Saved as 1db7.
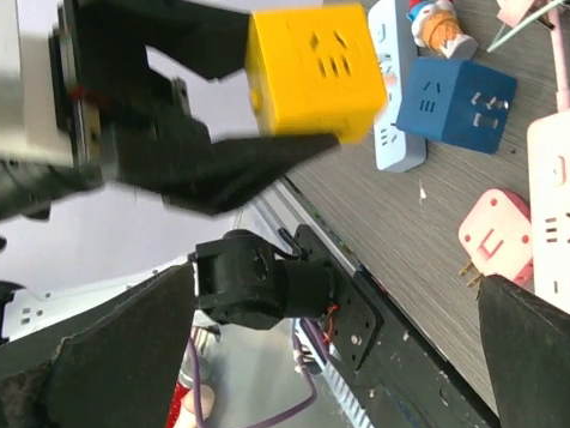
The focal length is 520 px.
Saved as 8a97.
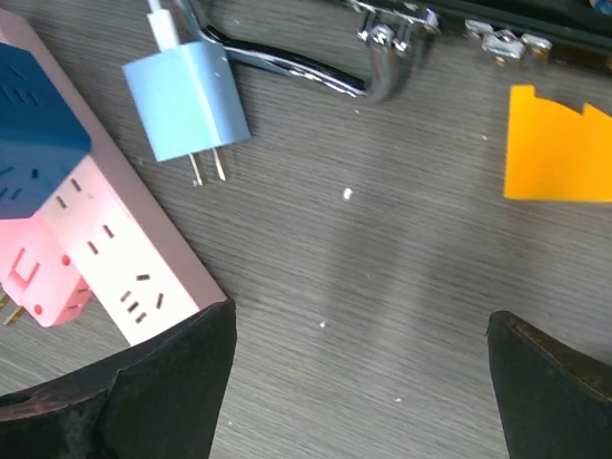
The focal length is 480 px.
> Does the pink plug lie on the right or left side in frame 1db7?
right
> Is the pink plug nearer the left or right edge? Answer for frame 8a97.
left
